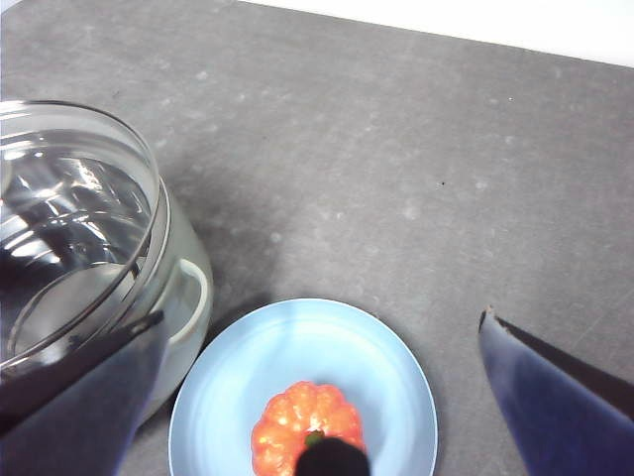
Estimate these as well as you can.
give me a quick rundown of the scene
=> A light blue plate with an orange-red pumpkin on it sits on a dark grey surface. To the left is a pale container with a handle and a clear rim, with a shiny interior. Dark, blurry gripper parts show at the lower edges.
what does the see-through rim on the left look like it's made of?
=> It looks like clear glass or clear plastic.
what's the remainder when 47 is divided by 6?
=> It's 5
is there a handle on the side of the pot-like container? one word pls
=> Yes
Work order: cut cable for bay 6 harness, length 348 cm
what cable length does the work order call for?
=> 348 cm
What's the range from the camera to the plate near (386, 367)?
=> ~372 millimetres
